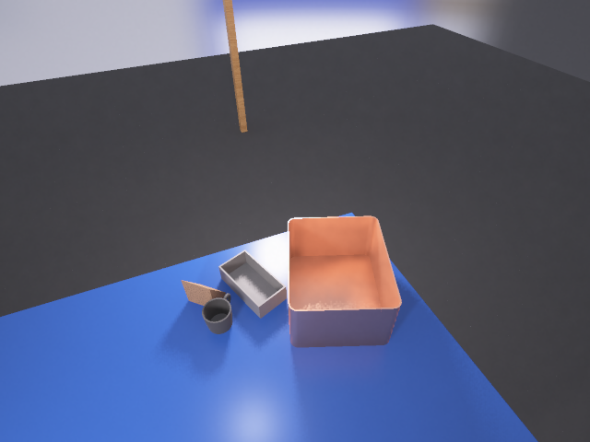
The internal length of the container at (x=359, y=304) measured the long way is 0.305 m.
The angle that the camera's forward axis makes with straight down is 47 deg.
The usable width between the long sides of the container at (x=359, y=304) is 0.253 m.
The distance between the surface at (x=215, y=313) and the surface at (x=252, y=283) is 0.140 m.
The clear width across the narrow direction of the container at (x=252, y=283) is 0.088 m.
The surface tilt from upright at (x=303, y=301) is 90 deg.
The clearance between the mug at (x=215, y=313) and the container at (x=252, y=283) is 0.027 m.
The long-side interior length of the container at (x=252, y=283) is 0.181 m.
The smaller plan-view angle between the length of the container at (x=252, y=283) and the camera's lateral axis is 47 deg.
